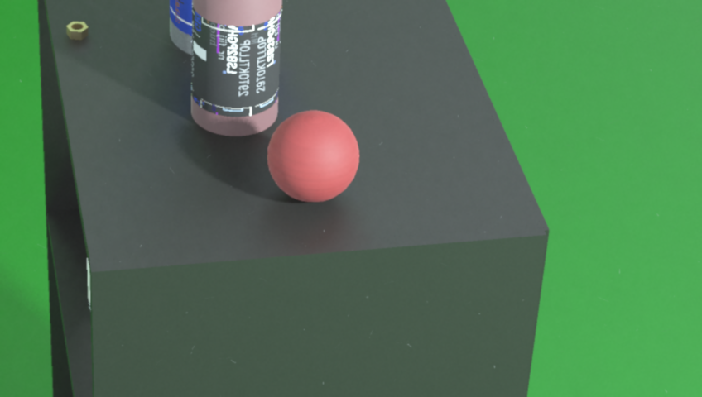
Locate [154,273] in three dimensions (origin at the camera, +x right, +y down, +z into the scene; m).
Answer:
(-0.117, 0.045, 1.290)

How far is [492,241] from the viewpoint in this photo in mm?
1328

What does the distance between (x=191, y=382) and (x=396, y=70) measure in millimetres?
272

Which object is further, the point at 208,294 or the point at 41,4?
the point at 41,4

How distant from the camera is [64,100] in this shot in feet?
4.68

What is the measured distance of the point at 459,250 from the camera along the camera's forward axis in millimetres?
1327

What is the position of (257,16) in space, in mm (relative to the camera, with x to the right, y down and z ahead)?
(-59, -114, 1353)

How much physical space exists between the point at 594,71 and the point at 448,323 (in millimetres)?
1527

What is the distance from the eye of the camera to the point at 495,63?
2.85 m

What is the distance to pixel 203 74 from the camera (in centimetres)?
138.4

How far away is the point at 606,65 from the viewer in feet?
9.38

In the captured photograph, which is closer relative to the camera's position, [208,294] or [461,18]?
[208,294]

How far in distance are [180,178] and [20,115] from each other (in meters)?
1.37

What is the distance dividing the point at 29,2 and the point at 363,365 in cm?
164.8

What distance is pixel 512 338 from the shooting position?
137.9 cm

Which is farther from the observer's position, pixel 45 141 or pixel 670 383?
pixel 670 383

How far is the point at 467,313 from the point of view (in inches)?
53.50
